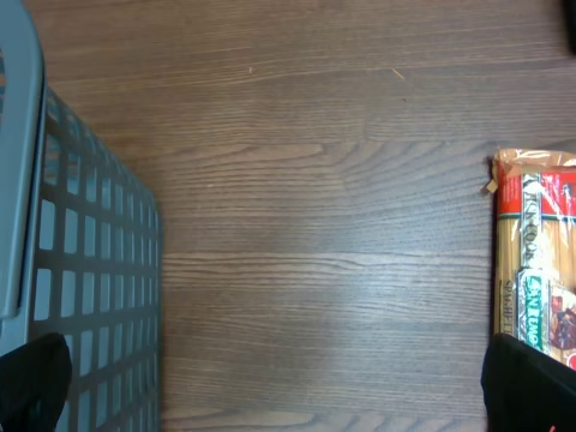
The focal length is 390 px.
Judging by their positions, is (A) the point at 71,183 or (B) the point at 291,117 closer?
(A) the point at 71,183

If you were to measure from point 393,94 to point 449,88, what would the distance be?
0.062 m

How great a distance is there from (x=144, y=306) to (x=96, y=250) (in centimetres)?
11.6

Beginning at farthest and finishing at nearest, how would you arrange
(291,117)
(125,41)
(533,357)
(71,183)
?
(125,41) > (291,117) > (71,183) > (533,357)

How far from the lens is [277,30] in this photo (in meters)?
0.477

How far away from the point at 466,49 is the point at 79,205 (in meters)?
0.437

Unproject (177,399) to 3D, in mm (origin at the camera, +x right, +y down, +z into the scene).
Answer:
(-119, 196, 409)

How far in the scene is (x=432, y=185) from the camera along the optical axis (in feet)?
1.404

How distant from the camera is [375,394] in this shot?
39.5 cm

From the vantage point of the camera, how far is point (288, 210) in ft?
1.428

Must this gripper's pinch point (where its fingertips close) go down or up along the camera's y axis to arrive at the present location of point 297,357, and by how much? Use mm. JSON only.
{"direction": "down", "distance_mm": 113}

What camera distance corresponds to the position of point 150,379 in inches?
14.66

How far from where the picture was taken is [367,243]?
42.2 centimetres

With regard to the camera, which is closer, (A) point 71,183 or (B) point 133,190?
(A) point 71,183

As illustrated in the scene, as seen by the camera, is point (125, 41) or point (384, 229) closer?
point (384, 229)

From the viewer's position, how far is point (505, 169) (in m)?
0.403

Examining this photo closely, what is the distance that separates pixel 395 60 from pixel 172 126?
274 mm

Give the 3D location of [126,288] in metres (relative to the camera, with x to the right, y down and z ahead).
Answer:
(-0.136, 0.061, 0.321)

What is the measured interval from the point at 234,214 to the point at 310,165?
0.334 ft

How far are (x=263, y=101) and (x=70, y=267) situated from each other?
11.94 inches

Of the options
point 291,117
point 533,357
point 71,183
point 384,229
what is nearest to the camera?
point 533,357

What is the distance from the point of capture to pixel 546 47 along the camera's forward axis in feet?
1.464

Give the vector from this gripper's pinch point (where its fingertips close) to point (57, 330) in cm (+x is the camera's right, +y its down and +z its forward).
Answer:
(-12.3, 2.9, 11.3)

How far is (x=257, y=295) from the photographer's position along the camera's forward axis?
1.383ft

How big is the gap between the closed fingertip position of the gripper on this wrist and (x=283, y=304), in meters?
0.329

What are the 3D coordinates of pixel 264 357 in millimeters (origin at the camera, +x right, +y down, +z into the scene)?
(-25, 149, 410)

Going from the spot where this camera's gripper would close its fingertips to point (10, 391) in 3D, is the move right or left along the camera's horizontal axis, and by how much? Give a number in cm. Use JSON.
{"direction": "left", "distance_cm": 4.6}
